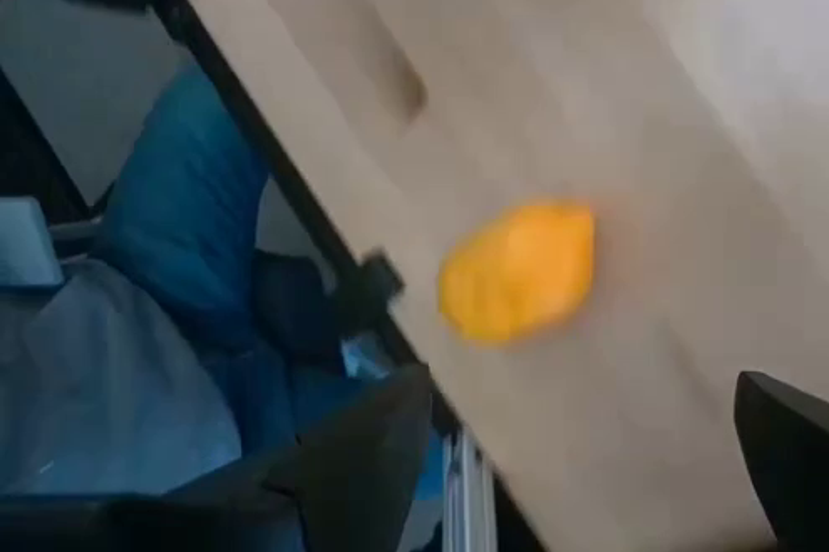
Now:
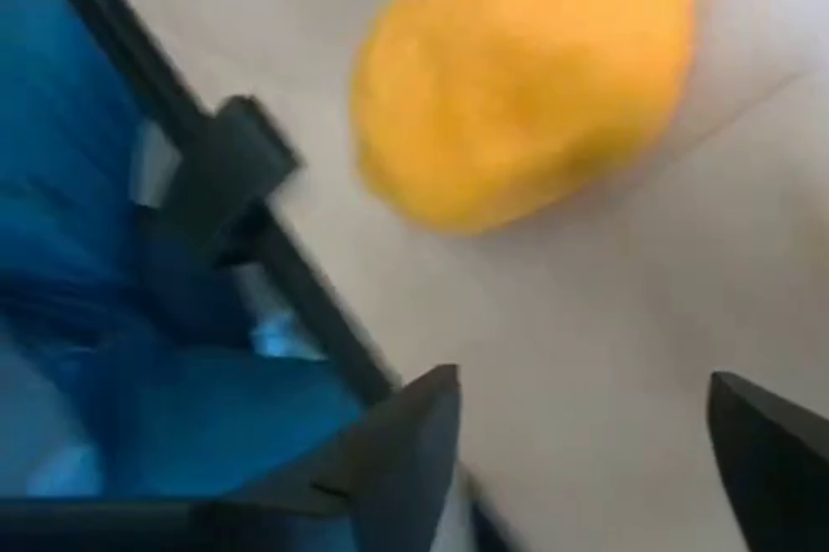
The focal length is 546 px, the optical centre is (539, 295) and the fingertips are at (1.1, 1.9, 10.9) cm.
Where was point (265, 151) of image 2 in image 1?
[388, 283]
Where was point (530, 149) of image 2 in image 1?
[516, 318]
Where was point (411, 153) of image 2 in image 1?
[464, 312]
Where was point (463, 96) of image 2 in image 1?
[488, 294]
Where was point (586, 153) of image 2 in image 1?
[542, 319]
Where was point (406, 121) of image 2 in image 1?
[464, 302]
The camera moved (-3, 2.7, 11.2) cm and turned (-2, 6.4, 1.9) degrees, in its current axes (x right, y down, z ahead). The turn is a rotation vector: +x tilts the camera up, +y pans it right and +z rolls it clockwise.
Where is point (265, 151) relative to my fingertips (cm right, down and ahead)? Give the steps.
Same point in image 1: (388, 283)
Lens distortion: small
With the camera's turn undone = (388, 283) rotated by (2, -6.4, -1.9) degrees = (319, 269)
Parallax in y = 269 − 151 = 118 px
Pixels from centre = 269 − 295 = -26 px
Depth = (focal length × move down − pixels from centre × move ahead) ÷ parallax = (546 × 2.7 − (-26) × 11.2) ÷ 118 = (1474.2 − (-291.2)) ÷ 118 = 1765.4 ÷ 118 = 15.0 cm
Right of the camera = (x − centre x) × depth ÷ focal length = (265 − 539) × 15.0 ÷ 546 = -7.5 cm
Down from the camera = (y − centre y) × depth ÷ focal length = (151 − 295) × 15.0 ÷ 546 = -4.0 cm
From the fingertips = (right, down, depth) − fingertips = (-7.5, -4.0, 15.0) − (1.1, 1.9, 10.9) = (-8.6, -5.9, 4.1) cm
Between the fingers? no
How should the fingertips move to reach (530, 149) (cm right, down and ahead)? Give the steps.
Same point in image 1: (516, 318)
Lens distortion: small
With the camera's turn undone = (516, 318) rotated by (2, -6.4, -1.9) degrees = (455, 301)
Parallax in y = 301 − 149 = 152 px
Pixels from centre = 301 − 295 = 6 px
Depth = (focal length × move down − pixels from centre × move ahead) ÷ parallax = (546 × 2.7 − 6 × 11.2) ÷ 152 = (1474.2 − 67.2) ÷ 152 = 1407 ÷ 152 = 9.3 cm
Right of the camera = (x − centre x) × depth ÷ focal length = (530 − 539) × 9.3 ÷ 546 = -0.2 cm
Down from the camera = (y − centre y) × depth ÷ focal length = (149 − 295) × 9.3 ÷ 546 = -2.5 cm
From the fingertips = (right, down, depth) − fingertips = (-0.2, -2.5, 9.3) − (1.1, 1.9, 10.9) = (-1.3, -4.4, -1.6) cm
Between the fingers? no
